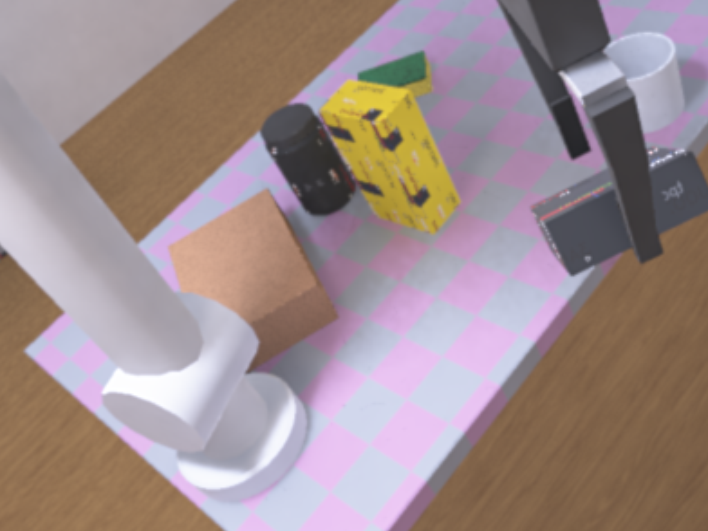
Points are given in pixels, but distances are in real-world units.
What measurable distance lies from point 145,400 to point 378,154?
1.214 ft

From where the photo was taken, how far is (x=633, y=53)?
1.000 m

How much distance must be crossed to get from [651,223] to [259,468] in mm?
560

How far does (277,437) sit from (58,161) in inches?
13.88

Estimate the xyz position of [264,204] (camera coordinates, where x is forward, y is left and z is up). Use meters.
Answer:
(1.084, 0.111, 0.076)

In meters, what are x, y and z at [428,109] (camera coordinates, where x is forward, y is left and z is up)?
(1.189, -0.105, 0.218)

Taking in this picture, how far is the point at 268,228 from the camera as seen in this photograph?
104.8 cm

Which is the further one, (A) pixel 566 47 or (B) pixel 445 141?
(B) pixel 445 141

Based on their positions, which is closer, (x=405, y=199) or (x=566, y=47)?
(x=566, y=47)

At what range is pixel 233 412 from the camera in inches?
32.77

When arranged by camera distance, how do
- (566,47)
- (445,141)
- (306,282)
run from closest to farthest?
1. (566,47)
2. (306,282)
3. (445,141)

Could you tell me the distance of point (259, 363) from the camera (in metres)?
0.981

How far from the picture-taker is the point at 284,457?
85.5cm

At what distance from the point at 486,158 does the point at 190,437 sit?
0.508 metres

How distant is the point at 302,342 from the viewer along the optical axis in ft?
3.219

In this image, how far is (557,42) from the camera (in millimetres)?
316

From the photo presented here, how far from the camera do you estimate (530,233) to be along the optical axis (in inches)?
37.31
